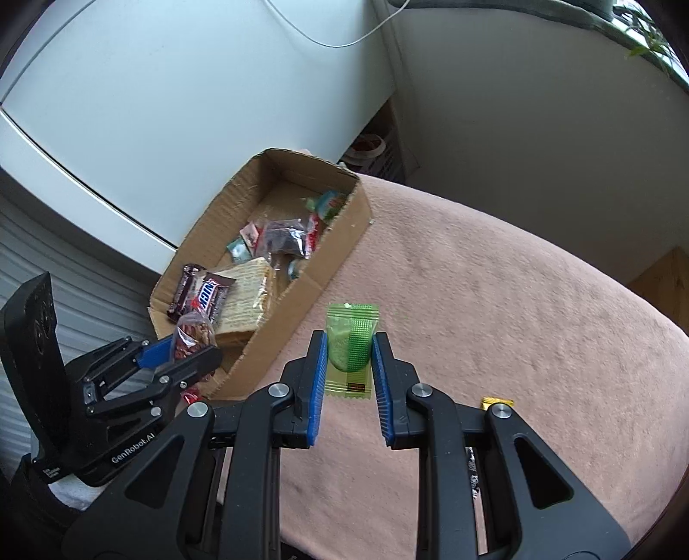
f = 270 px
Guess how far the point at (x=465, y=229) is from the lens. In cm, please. Around 28.3 cm
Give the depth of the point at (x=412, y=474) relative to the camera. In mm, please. Around 199 mm
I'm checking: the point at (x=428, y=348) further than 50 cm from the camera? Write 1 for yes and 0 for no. 0
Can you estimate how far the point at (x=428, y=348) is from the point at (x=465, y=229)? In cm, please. Around 14.1 cm
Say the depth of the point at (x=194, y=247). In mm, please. Around 311 mm
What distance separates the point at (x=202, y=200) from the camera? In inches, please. Around 12.6 in
